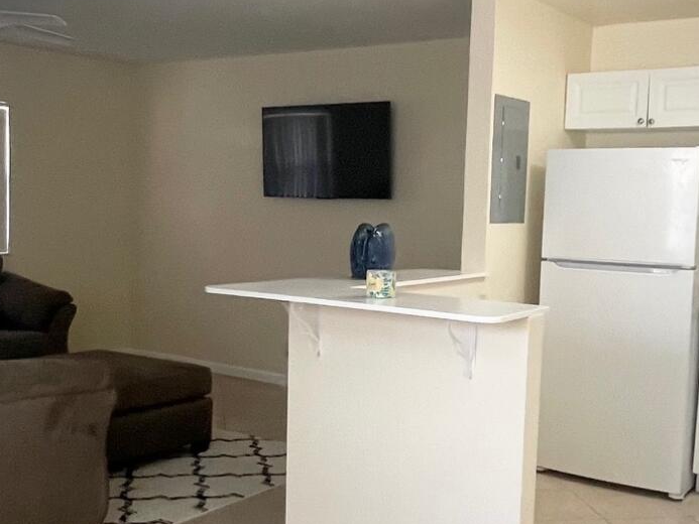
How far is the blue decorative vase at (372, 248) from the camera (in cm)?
348.2
